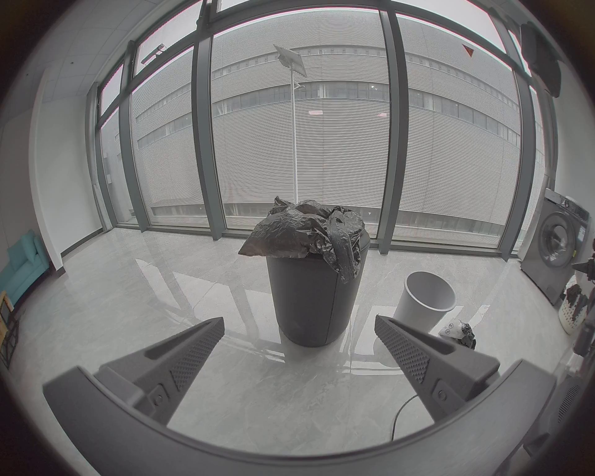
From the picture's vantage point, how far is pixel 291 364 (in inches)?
19.93

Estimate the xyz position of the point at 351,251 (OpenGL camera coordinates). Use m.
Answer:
(0.110, -0.026, -0.328)

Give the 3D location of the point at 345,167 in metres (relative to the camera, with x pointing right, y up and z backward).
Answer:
(0.325, 0.504, -1.057)

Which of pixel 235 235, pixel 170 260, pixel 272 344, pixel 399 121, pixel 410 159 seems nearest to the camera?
pixel 272 344

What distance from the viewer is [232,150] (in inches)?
45.50

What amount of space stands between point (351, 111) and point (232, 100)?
2.956ft

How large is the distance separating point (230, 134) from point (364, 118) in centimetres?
101.0

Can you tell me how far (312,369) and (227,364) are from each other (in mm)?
322

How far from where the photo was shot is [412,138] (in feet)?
2.738

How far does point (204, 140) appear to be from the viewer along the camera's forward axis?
1.069 meters

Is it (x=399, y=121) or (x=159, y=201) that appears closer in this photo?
(x=399, y=121)

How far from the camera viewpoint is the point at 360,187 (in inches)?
43.34

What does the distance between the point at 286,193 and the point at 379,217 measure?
0.759m

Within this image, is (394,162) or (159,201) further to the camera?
(159,201)

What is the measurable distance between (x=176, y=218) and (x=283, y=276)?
1875 mm

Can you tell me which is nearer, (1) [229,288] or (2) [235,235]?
(1) [229,288]

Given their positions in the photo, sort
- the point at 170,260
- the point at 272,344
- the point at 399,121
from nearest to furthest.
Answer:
the point at 272,344
the point at 399,121
the point at 170,260

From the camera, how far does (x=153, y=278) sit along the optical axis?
902 millimetres

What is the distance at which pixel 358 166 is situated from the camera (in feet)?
3.382

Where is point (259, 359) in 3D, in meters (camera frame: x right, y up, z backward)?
(-0.152, -0.464, -0.520)

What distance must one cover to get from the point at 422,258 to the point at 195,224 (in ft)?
7.130

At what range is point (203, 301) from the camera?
769 mm

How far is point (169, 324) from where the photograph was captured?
60.9cm
